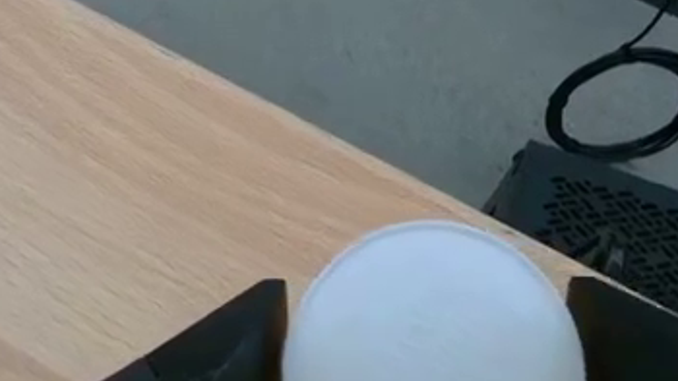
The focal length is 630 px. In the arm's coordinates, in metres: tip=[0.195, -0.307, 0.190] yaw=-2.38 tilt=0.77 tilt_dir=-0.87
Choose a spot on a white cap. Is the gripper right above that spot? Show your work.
White cap: at (436, 374)
Going straight down, the gripper lands at: (425, 301)
Gap right in the picture ≈ -0.002 m
Gap up in the picture ≈ -0.015 m
Picture right, in the arm's axes = (cos(yaw), sin(yaw)) = (cos(-2.38), sin(-2.38)) = (-0.724, -0.690)
Picture up, in the arm's axes = (-sin(yaw), cos(yaw)) = (0.690, -0.724)
Move = gap right × picture right + gap up × picture up = -0.002 × (-0.724, -0.690) + (-0.015) × (0.690, -0.724) = (-0.009, 0.012) m
New position = tip + move = (0.195, -0.307) + (-0.009, 0.012) = (0.186, -0.295) m
Length of the move = √((-0.009)² + 0.012²) = 0.015 m
Lined up (within 0.02 m)? 0.015 < 0.02, so yes
